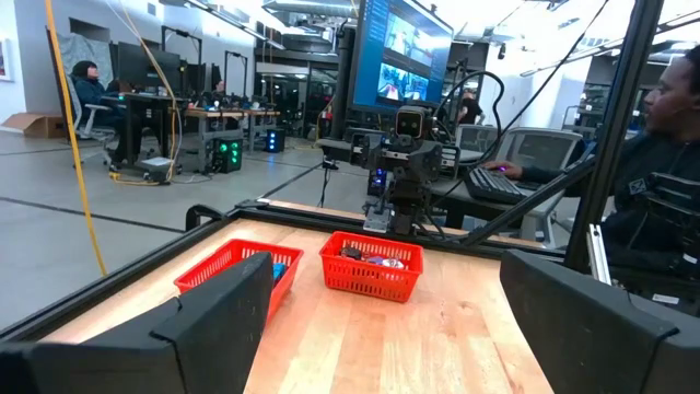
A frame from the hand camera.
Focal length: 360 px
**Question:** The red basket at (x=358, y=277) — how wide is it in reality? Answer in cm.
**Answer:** 14.2 cm.

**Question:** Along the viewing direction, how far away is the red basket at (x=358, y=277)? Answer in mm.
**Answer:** 523 mm.

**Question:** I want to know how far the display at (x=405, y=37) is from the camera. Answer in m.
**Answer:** 1.243 m.

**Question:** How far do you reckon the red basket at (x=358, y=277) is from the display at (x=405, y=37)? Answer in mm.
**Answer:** 1010 mm.

